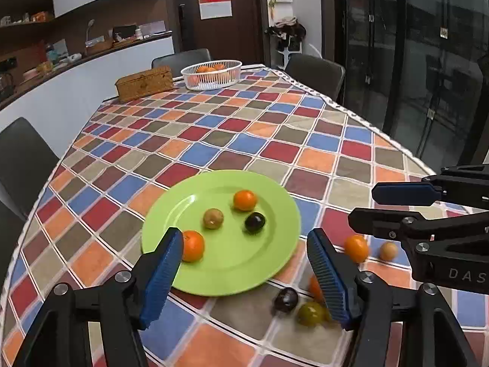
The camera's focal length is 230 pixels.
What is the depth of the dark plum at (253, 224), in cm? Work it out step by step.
True size ≈ 3.0 cm
Endpoints: (248, 232), (261, 213)
Apparent size = √((261 - 248)² + (232 - 213)²) = 23 px
Depth = focal length × true size / apparent size = 230 × 3.0 / 23 = 30.0 cm
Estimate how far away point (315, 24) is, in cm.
172.4
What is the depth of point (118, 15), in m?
1.54
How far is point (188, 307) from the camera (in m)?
0.23
